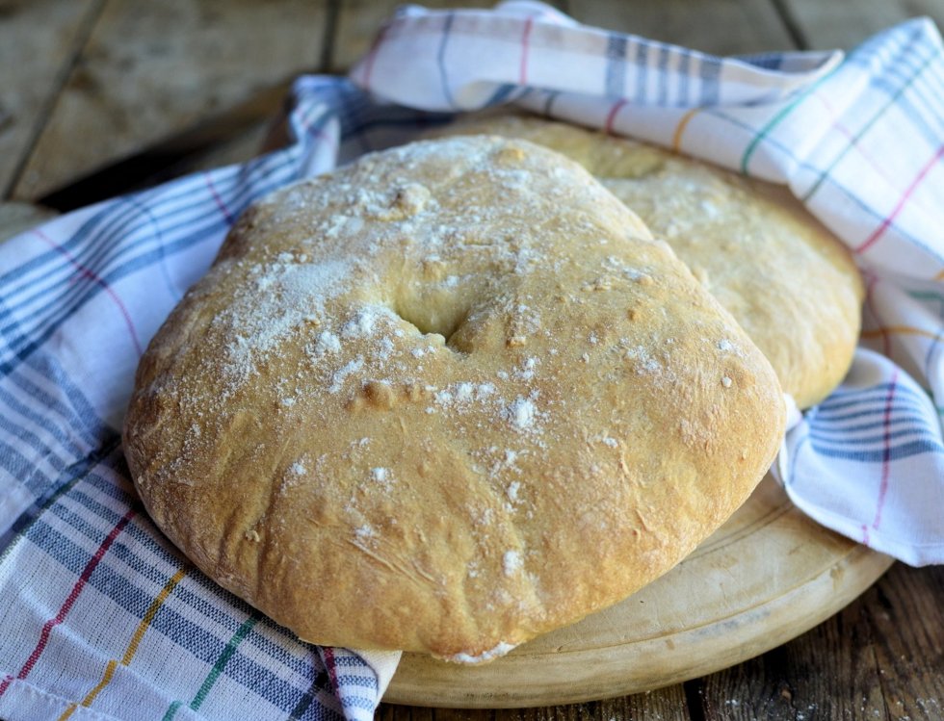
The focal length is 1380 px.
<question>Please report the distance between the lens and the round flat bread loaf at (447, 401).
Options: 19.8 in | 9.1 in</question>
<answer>19.8 in</answer>
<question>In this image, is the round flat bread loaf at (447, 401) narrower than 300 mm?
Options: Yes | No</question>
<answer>Yes</answer>
